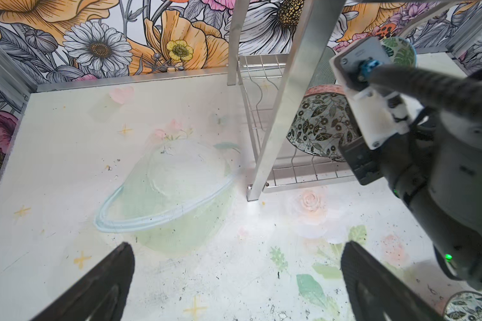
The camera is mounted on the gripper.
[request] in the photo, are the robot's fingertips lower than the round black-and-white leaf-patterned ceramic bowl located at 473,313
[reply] Nope.
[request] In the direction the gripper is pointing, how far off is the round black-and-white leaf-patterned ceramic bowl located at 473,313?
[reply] Close to 4 inches.
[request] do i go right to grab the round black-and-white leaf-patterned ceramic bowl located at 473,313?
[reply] Yep.
